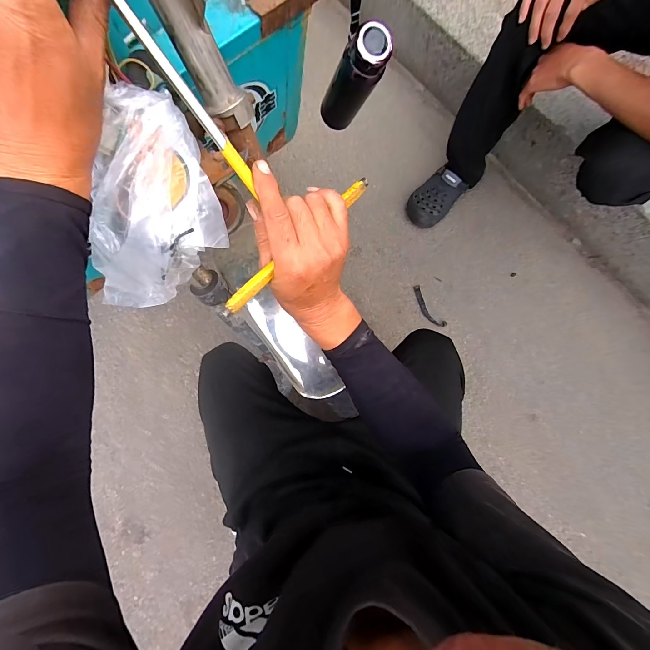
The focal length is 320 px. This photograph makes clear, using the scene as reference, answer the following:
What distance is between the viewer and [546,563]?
9.22 inches

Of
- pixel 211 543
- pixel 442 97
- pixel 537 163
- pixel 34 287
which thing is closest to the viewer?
pixel 34 287

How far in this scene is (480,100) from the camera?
2.267 feet

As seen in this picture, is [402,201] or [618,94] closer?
[618,94]

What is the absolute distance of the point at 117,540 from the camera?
0.81m

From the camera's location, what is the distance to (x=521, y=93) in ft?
2.13

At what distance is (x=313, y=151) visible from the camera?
3.456ft

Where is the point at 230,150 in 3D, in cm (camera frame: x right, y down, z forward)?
(-7.2, -13.4, 24.5)

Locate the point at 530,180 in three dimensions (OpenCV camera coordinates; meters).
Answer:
(0.633, -0.448, 0.983)

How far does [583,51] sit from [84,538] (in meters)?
0.90

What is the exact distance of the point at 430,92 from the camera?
41.10 inches

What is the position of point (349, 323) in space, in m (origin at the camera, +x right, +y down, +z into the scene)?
(0.027, -0.002, 0.342)

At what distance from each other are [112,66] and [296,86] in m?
0.41

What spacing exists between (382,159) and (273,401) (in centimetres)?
80.4

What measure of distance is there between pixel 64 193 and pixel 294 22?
1.428 ft

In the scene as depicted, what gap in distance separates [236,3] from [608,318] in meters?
1.18

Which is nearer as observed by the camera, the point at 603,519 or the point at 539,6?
the point at 539,6

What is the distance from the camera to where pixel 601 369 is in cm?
93.7

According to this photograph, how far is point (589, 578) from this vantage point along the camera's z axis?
226 millimetres

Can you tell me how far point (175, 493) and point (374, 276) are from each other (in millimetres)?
837

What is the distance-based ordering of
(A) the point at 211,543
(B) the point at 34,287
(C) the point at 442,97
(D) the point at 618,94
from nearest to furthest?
(B) the point at 34,287 < (D) the point at 618,94 < (A) the point at 211,543 < (C) the point at 442,97

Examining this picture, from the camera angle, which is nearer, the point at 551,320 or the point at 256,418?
the point at 256,418

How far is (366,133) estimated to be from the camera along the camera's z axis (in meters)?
1.02
